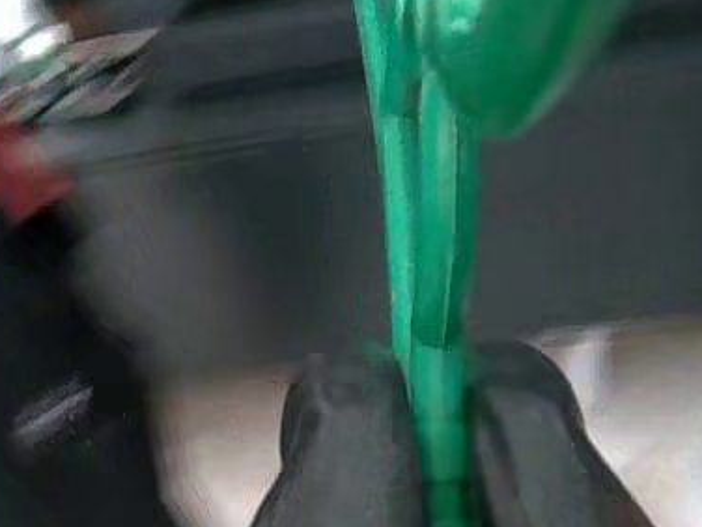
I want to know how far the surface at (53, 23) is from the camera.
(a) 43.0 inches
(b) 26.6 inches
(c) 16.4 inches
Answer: a
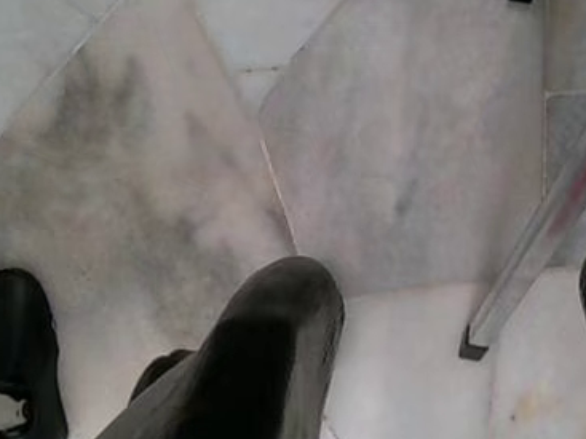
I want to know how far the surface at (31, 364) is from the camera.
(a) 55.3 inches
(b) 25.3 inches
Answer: b
